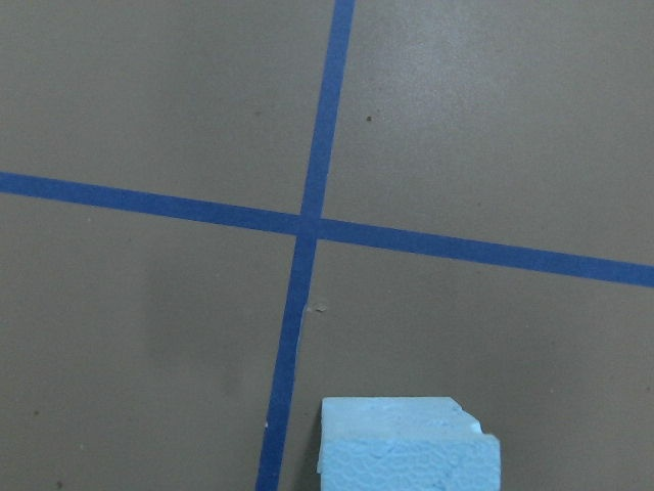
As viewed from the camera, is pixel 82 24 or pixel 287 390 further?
pixel 82 24

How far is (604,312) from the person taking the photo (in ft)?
0.707

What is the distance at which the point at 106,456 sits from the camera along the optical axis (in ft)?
0.683

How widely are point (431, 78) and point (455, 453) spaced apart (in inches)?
6.56

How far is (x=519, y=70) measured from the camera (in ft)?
0.751

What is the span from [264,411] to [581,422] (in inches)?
5.57

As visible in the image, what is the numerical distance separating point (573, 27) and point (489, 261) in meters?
0.124

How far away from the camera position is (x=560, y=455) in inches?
8.20

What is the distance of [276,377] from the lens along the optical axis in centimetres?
21.3

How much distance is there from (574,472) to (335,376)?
0.113 meters

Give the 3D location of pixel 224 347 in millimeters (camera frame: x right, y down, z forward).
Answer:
(-46, 46, 214)

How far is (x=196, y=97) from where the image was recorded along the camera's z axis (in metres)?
0.228

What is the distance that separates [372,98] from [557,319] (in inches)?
5.27

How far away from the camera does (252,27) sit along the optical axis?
232mm

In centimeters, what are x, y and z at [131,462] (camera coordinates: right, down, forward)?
(-8.6, 9.6, 20.8)

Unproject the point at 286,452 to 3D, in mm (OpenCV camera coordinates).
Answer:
(-17, 92, 209)

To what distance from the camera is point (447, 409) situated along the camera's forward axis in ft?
0.629

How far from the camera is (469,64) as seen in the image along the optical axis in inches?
9.03

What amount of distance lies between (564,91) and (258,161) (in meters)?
0.151
